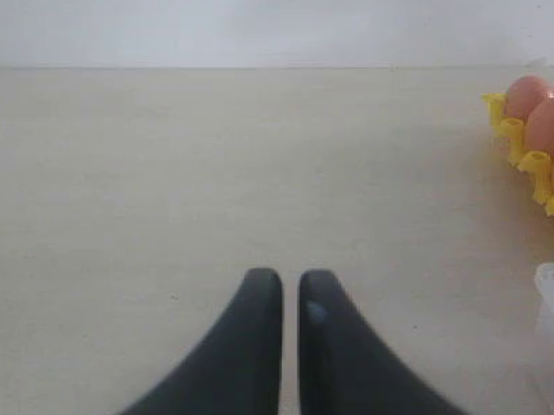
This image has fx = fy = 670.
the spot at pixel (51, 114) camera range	0.531m.
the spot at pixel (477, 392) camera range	0.322m.
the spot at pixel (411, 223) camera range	0.427m.
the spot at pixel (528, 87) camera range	0.470m.
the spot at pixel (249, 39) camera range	0.591m.
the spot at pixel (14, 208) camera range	0.429m.
